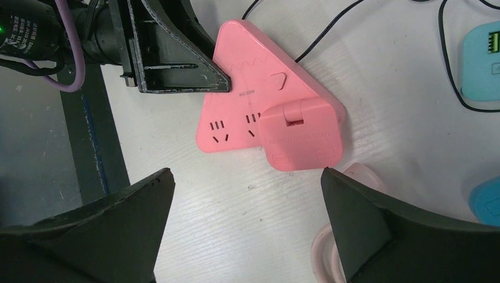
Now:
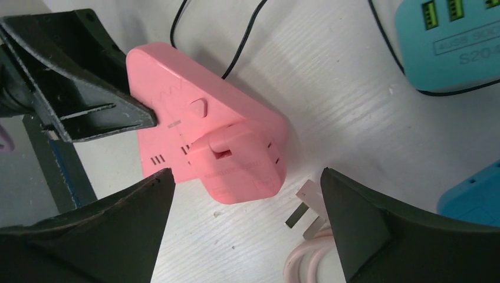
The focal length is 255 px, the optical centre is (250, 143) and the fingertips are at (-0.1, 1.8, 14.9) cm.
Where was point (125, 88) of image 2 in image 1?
[208, 53]
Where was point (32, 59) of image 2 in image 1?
[141, 10]
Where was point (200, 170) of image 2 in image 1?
[265, 136]
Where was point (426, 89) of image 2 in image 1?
[475, 100]
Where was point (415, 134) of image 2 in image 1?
[453, 140]
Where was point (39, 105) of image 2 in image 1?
[128, 52]
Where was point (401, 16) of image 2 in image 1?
[470, 39]
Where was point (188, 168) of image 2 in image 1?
[247, 136]
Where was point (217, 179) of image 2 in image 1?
[281, 145]
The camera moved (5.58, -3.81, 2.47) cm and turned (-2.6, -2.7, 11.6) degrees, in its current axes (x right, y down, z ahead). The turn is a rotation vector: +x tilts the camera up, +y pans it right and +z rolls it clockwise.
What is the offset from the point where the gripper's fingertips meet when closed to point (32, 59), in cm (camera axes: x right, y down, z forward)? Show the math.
Match in image 1: (141, 10)
Lens distortion: small
With the camera's turn undone = (141, 10) rotated by (2.6, 2.7, -11.6) degrees = (127, 22)
Disparity in x = 127 − 32 = 95 px
Pixels from centre = 127 − 250 = -123 px
Depth = (focal length × move right − pixels from centre × move ahead) ÷ disparity = (255 × 5.58 − (-123) × 2.47) ÷ 95 = (1422.9 − (-303.81)) ÷ 95 = 1726.71 ÷ 95 = 18.2 cm
Right of the camera ≈ -15.8 cm
Down from the camera ≈ -6.0 cm
Offset = (right, down, depth) − fingertips = (-15.8, -6.0, 18.2) − (-0.1, 1.8, 14.9) = (-15.7, -7.8, 3.3) cm
Would the fingertips close on that exact spot? no
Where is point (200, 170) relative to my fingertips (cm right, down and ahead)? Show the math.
Match in image 1: (265, 136)
Lens distortion: small
With the camera's turn undone = (265, 136) rotated by (2.6, 2.7, -11.6) degrees = (274, 120)
Disparity in x = 274 − 200 = 74 px
Pixels from centre = 274 − 250 = 24 px
Depth = (focal length × move right − pixels from centre × move ahead) ÷ disparity = (255 × 5.58 − 24 × 2.47) ÷ 74 = (1422.9 − 59.28) ÷ 74 = 1363.62 ÷ 74 = 18.4 cm
Right of the camera = (x − centre x) × depth ÷ focal length = (200 − 250) × 18.4 ÷ 255 = -3.6 cm
Down from the camera = (y − centre y) × depth ÷ focal length = (170 − 143) × 18.4 ÷ 255 = 1.9 cm
Offset = (right, down, depth) − fingertips = (-3.6, 1.9, 18.4) − (-0.1, 1.8, 14.9) = (-3.5, 0.1, 3.5) cm
Would the fingertips close on that exact spot? no
